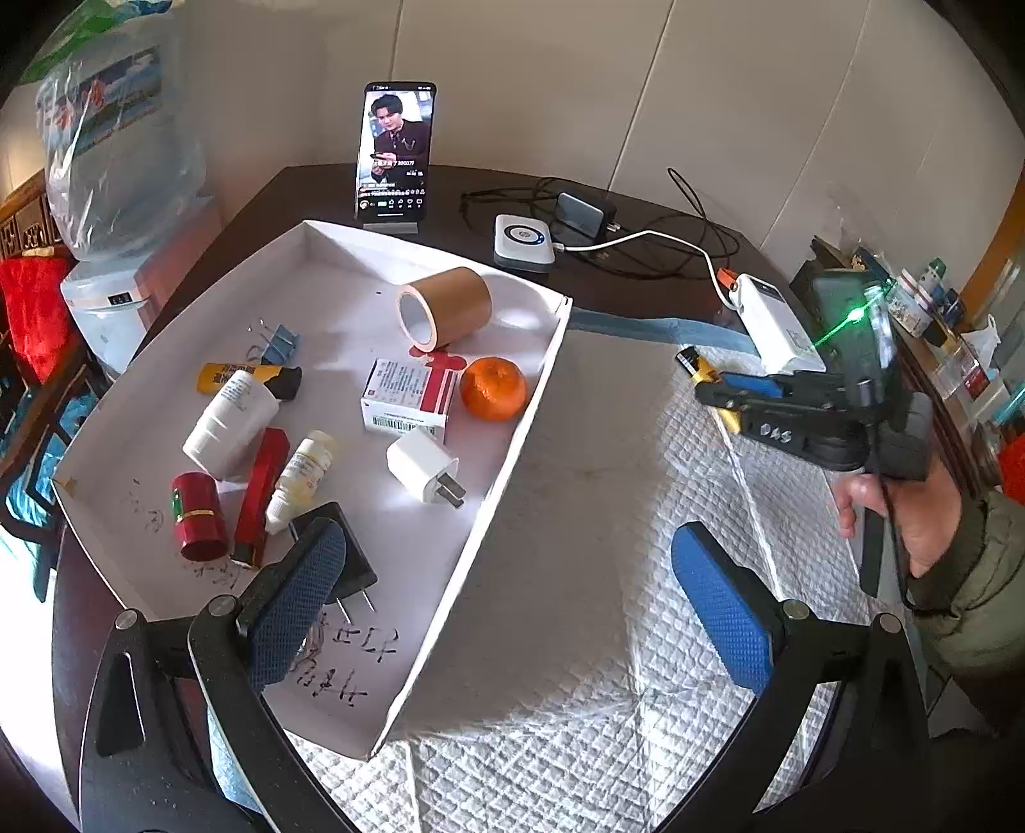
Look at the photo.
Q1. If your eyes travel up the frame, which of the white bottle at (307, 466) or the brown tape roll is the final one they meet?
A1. the brown tape roll

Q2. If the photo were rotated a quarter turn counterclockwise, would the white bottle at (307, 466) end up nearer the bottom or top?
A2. bottom

